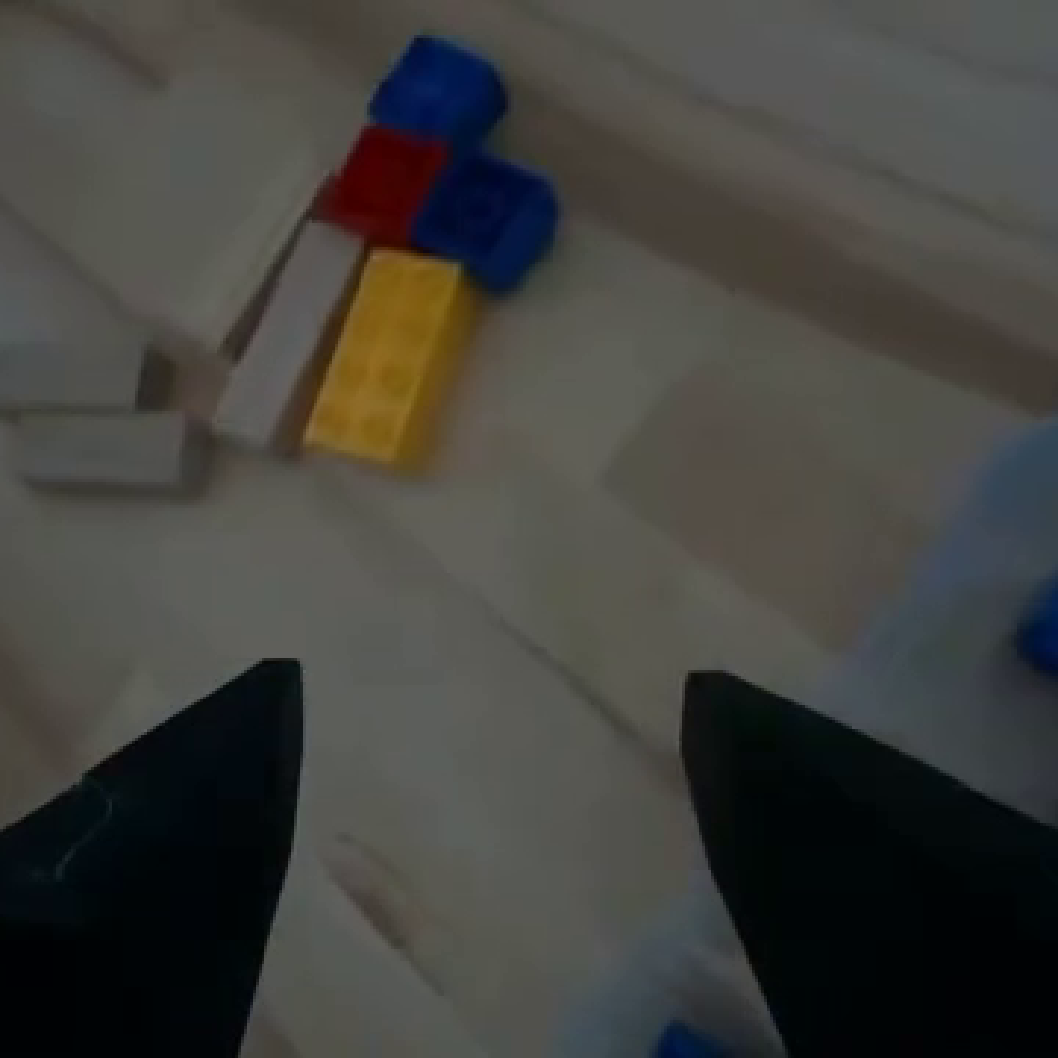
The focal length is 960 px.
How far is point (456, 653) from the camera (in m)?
0.28
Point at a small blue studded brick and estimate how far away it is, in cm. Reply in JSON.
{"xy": [495, 210], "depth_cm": 28.2}
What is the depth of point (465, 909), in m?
0.26
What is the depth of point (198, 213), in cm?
35.6
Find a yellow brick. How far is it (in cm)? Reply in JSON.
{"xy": [415, 298], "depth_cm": 29.0}
